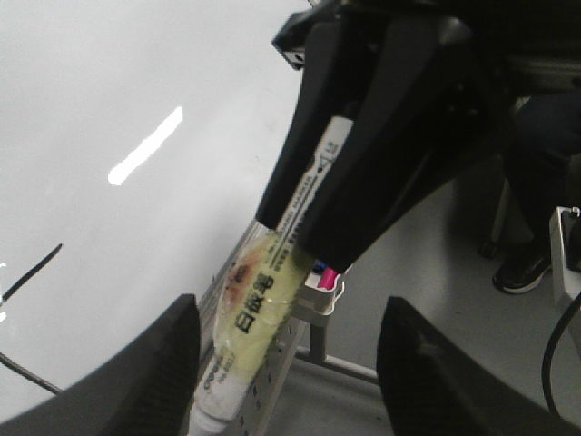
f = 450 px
What's the camera depth reading for the spot at pixel column 157, row 74, in mm?
Around 273 mm

How much distance lies between the spot at pixel column 109, row 355 and the spot at pixel column 125, row 333, point to point, in mm?
Around 12 mm

The spot at pixel column 204, row 165 vs the spot at pixel column 125, row 333: is the first one farther from the camera? Reply YES or NO.
YES

Could you check if the spot at pixel column 109, row 355 is closer to the camera than 110 mm? Reply YES or NO.
NO

Am I right that the spot at pixel column 240, row 39 is closer to the camera than the spot at pixel column 467, row 106, or not? Reply YES or NO.
NO

The spot at pixel column 240, row 39 and the spot at pixel column 157, row 74: distance, in mm?
Around 84 mm

How much distance lies between the spot at pixel column 210, row 272 and the spot at pixel column 204, row 165, point to point, in mm?
Around 67 mm

How far off is the spot at pixel column 210, row 272 from whoever took this picture, in mm?
Around 268 mm

